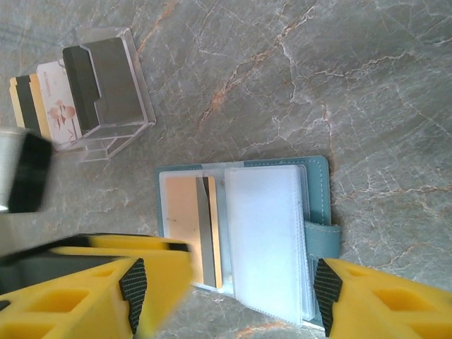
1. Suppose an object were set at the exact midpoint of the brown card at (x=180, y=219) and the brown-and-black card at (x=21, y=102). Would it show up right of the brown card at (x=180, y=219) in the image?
no
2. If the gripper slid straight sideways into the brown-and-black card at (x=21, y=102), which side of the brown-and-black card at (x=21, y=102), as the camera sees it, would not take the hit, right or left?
left
